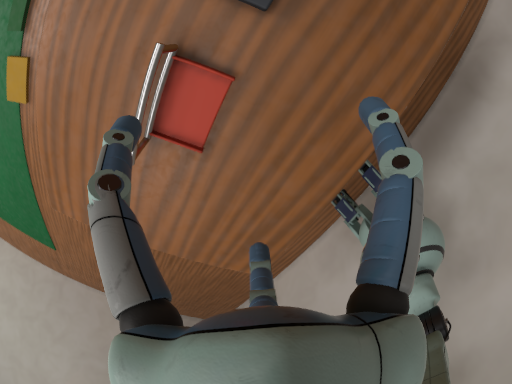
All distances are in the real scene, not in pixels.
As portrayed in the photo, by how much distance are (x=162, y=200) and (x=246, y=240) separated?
27.4 cm

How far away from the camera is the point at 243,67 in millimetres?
332

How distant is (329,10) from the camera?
0.262 meters

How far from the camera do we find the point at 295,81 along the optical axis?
1.155ft

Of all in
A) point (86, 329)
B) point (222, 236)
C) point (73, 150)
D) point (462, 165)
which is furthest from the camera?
point (86, 329)

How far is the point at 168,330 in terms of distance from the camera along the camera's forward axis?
0.039m

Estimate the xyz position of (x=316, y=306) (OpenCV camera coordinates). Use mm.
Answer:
(502, 950, 1551)

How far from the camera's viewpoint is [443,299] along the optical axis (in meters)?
0.692

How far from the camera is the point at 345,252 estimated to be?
1.506 m

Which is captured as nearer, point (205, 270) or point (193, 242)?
point (193, 242)

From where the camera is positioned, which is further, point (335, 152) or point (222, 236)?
point (222, 236)

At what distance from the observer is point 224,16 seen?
0.269 m

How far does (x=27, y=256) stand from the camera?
2.132 m

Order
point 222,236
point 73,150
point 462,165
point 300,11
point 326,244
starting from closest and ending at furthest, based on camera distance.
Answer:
1. point 300,11
2. point 73,150
3. point 222,236
4. point 462,165
5. point 326,244

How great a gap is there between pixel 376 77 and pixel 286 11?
8.58 inches

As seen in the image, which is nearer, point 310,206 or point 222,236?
point 310,206

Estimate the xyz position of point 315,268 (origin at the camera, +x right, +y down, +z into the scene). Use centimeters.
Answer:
(52.5, 67.5, 175.5)

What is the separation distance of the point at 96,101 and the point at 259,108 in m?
0.348

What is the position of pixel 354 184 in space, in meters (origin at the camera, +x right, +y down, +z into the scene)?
(0.737, -0.056, 1.483)

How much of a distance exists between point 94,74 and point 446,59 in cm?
181.9

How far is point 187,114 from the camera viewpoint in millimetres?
374

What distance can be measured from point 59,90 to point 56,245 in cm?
285.4

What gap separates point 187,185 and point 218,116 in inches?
7.40
